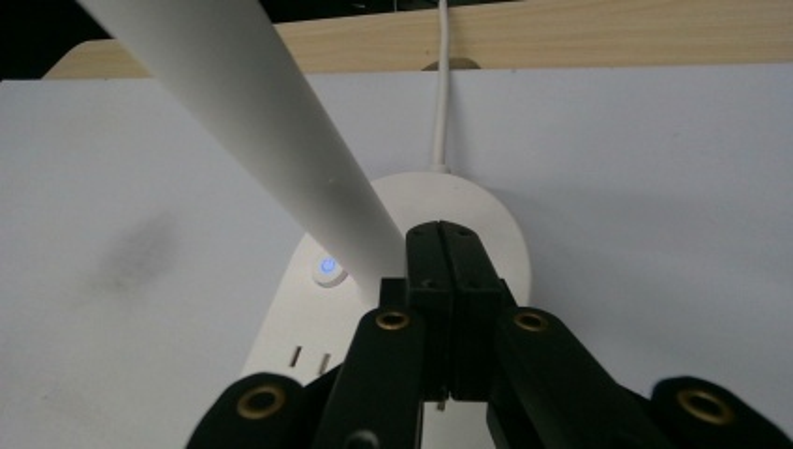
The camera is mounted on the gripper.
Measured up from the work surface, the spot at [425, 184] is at 3 centimeters.
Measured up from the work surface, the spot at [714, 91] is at 0 centimeters.
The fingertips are 6 centimeters off the work surface.
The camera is 16 centimeters above the work surface.
